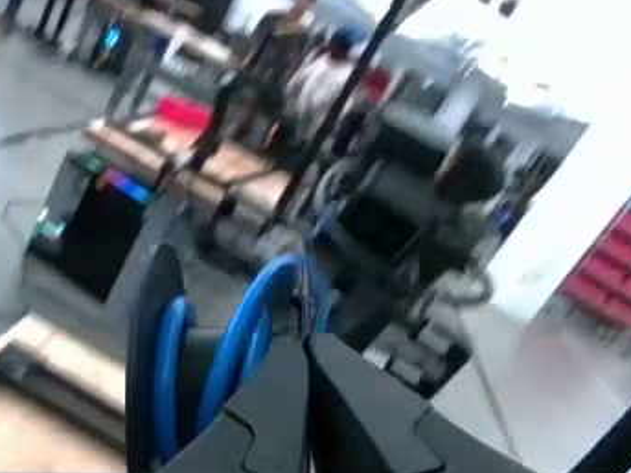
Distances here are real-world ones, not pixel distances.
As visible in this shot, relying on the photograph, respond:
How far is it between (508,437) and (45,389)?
3378mm

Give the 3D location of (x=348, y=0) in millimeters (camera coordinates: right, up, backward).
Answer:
(272, 2076, -5387)

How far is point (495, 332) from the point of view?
530.9cm

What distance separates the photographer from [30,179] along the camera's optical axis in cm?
327.3

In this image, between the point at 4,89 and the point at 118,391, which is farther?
the point at 4,89

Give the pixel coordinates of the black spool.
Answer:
[148,348]

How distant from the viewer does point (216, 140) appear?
2577 millimetres

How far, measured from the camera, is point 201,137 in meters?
2.599

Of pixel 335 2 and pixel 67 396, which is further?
pixel 335 2

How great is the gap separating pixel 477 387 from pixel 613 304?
92.54 inches

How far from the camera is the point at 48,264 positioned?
2.632 metres

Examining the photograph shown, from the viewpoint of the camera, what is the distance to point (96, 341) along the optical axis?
7.710 feet

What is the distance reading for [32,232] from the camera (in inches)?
109.00

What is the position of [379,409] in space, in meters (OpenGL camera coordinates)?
(0.008, -0.021, -0.074)

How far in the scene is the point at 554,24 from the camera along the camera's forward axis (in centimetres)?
525.8

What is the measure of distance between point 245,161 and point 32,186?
1320mm

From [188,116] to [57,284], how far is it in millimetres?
1013

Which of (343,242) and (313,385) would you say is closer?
(313,385)
